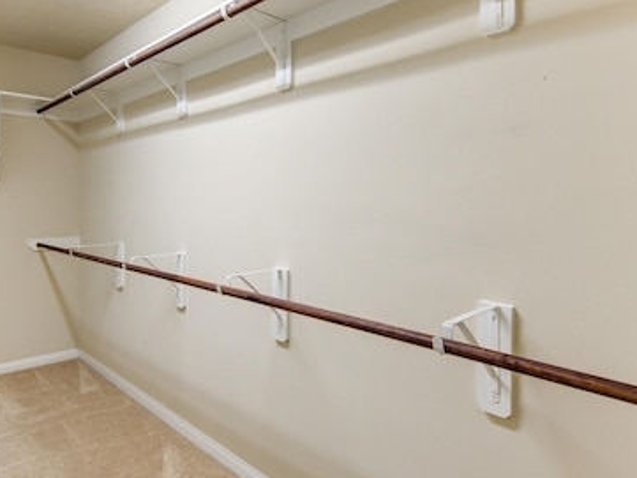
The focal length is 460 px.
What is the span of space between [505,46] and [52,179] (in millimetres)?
3151

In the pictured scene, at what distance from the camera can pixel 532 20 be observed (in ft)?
4.03

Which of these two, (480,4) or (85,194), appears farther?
(85,194)

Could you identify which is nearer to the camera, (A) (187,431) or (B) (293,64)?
(B) (293,64)

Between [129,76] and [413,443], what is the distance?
226cm

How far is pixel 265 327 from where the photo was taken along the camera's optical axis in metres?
1.95

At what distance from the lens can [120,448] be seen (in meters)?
2.23

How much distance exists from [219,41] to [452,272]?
136cm

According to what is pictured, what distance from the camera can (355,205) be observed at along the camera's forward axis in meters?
1.61

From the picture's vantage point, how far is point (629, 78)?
1116 mm

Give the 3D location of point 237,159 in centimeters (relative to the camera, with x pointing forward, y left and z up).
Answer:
(202, 38, 36)

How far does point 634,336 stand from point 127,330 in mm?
2590

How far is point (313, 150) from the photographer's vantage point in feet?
5.64

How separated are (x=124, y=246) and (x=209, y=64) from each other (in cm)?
133

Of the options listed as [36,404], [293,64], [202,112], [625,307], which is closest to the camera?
[625,307]

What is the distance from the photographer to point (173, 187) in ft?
7.78

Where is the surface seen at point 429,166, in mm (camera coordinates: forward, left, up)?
(1423, -321, 221)

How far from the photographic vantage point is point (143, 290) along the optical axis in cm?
268

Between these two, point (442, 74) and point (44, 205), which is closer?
point (442, 74)

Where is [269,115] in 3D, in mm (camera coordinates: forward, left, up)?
(1868, 216, 516)

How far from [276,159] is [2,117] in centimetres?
233

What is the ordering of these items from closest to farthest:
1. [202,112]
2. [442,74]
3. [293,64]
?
[442,74]
[293,64]
[202,112]

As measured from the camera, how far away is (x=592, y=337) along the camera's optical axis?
1203 millimetres
